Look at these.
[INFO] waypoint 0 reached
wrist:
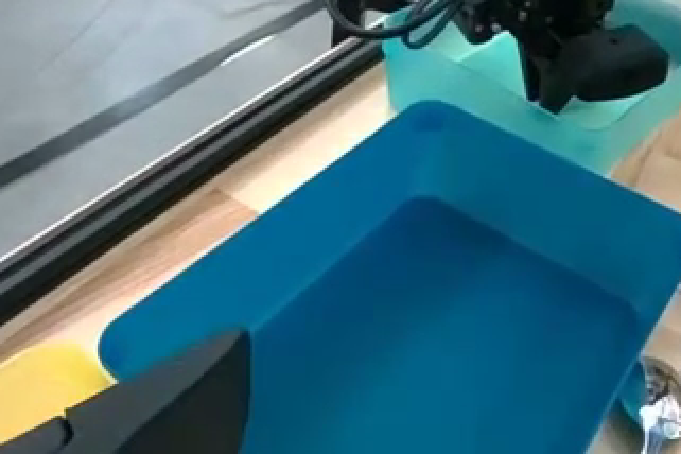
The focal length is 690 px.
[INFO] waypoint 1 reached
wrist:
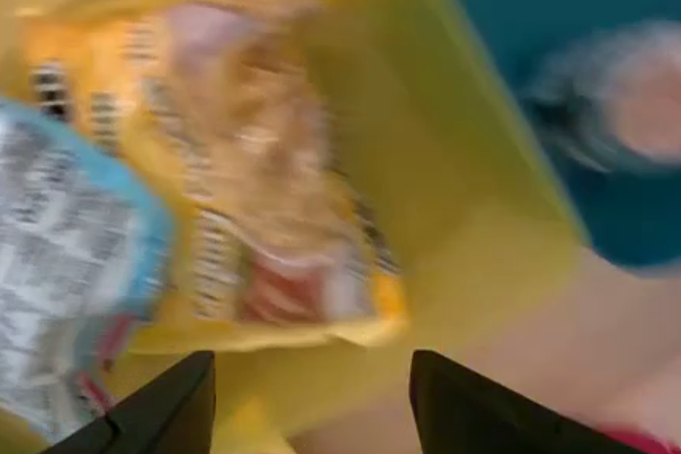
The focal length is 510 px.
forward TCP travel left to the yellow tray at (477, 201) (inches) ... 4
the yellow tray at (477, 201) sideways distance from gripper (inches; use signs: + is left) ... -3
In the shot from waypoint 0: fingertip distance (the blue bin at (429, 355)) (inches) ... 10
